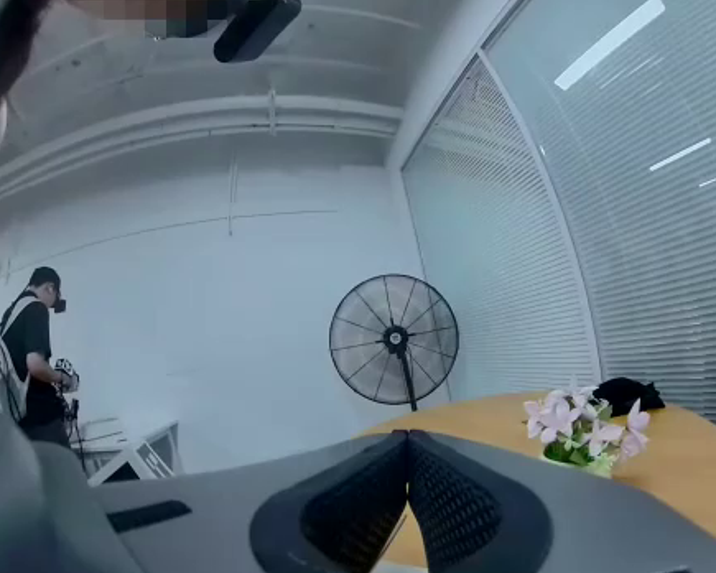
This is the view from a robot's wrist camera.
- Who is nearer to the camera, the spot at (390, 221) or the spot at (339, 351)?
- The spot at (339, 351)
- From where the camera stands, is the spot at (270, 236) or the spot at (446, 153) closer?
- The spot at (446, 153)
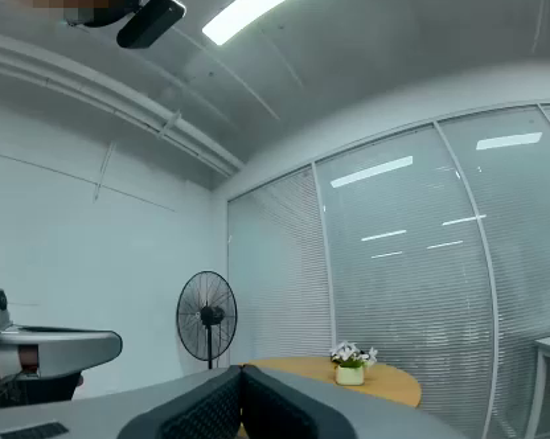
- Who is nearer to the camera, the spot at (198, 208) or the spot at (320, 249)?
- The spot at (320, 249)
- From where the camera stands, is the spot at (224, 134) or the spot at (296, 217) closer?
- The spot at (296, 217)
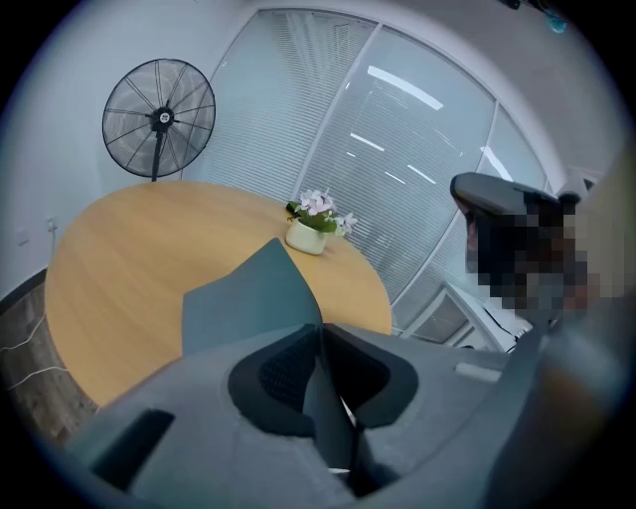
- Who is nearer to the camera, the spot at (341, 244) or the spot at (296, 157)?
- The spot at (341, 244)
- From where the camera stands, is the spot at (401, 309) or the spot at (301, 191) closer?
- The spot at (301, 191)
